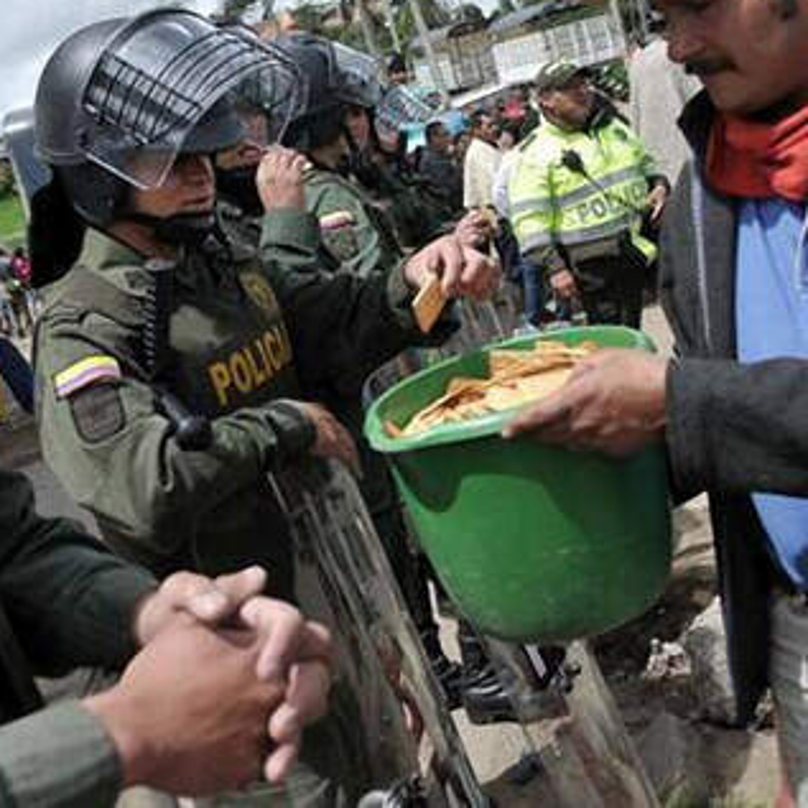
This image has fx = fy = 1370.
| lens-to-black riot helmet located at (151, 105) distance | 179 centimetres |
| depth to the police officer located at (194, 302) | 182 centimetres |
| the police officer located at (194, 302) width estimate | 59 centimetres |
